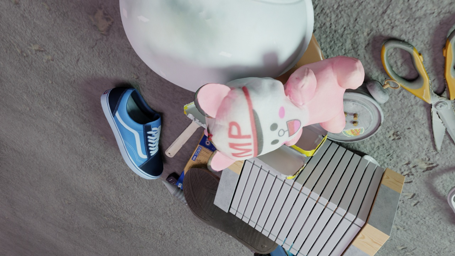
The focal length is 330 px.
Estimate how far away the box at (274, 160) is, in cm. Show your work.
Endpoints: (183, 112), (326, 138)
Real size ~ 23.0 cm
Size in pixels = sqrt((326 - 183)**2 + (138 - 112)**2) = 145 px
Depth = focal length * real size / size in pixels = 330 * 23.0 / 145 = 52.3 cm
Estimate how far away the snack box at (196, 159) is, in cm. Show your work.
Endpoints: (209, 141), (182, 189)
Real size ~ 12.5 cm
Size in pixels = sqrt((209 - 182)**2 + (189 - 141)**2) = 55 px
Depth = focal length * real size / size in pixels = 330 * 12.5 / 55 = 75.0 cm
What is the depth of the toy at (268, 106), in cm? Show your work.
Endpoints: (195, 106), (364, 70)
Real size ~ 22.0 cm
Size in pixels = sqrt((364 - 195)**2 + (106 - 70)**2) = 173 px
Depth = focal length * real size / size in pixels = 330 * 22.0 / 173 = 42.0 cm
